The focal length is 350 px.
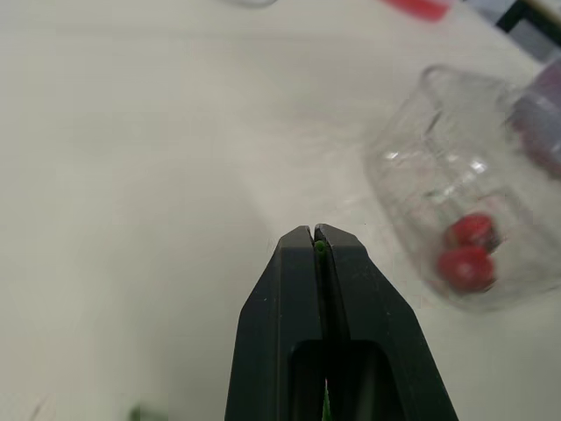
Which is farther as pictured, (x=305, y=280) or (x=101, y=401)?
(x=101, y=401)

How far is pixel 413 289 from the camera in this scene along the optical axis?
20.1 centimetres

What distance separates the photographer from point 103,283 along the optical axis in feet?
0.464

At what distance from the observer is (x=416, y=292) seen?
7.93 inches

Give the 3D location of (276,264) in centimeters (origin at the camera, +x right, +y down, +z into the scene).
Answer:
(-0.1, 1.1, 7.5)

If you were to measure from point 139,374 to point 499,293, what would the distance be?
22.0 cm

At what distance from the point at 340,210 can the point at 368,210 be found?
2.2cm

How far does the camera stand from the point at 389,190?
0.251 meters

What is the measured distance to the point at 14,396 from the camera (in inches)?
4.41

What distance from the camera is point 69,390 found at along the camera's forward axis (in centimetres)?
11.8

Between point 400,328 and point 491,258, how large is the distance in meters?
0.187

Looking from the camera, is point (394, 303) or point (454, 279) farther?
point (454, 279)

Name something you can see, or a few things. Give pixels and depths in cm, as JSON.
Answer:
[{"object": "thin green cherry stem", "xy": [322, 248], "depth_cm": 8.0}]

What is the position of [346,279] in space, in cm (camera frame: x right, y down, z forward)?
(1.3, 1.3, 6.8)

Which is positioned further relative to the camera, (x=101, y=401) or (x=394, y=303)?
(x=101, y=401)

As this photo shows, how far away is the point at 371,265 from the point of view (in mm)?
73

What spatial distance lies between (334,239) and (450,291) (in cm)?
16.5

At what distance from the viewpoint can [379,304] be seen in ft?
0.211
